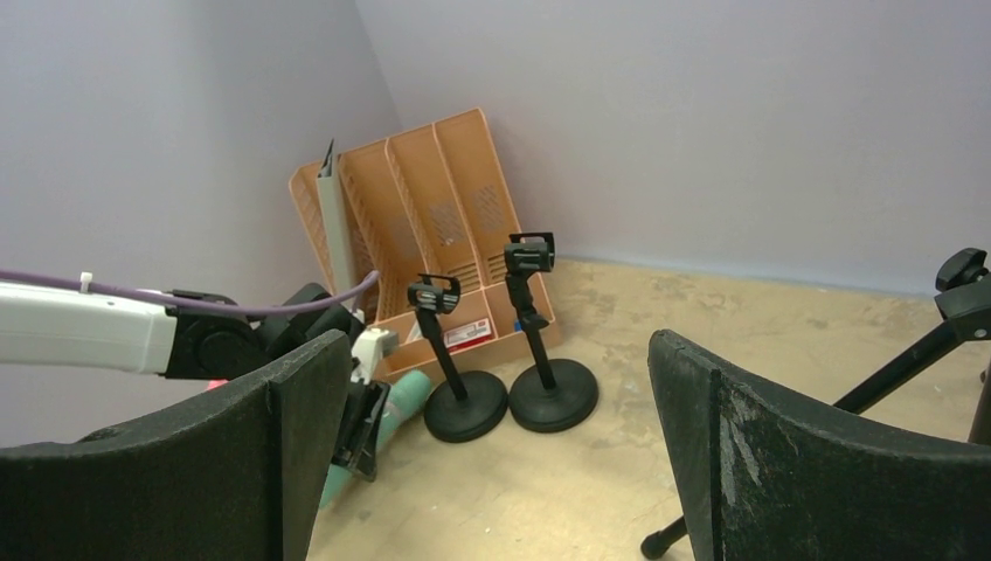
To drag the small knob at (961, 271) toward the middle of the image, which side of it do you hold, left or right?
A) right
B) left
Answer: B
Suppose you trimmed away the left half of the picture. Would most of the small knob at (961, 271) remain?
A) no
B) yes
Answer: B
